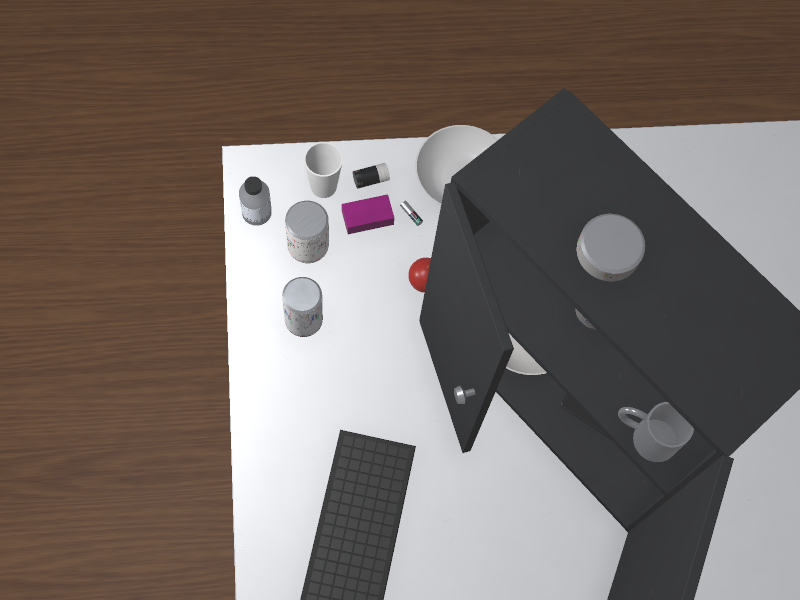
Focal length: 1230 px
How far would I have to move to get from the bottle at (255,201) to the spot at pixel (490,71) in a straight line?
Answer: 1.39 m.
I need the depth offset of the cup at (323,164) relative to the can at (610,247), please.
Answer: 0.62 m.
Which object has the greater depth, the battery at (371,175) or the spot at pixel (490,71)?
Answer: The spot at pixel (490,71).
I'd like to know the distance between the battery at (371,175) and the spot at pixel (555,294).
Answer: 0.49 m.
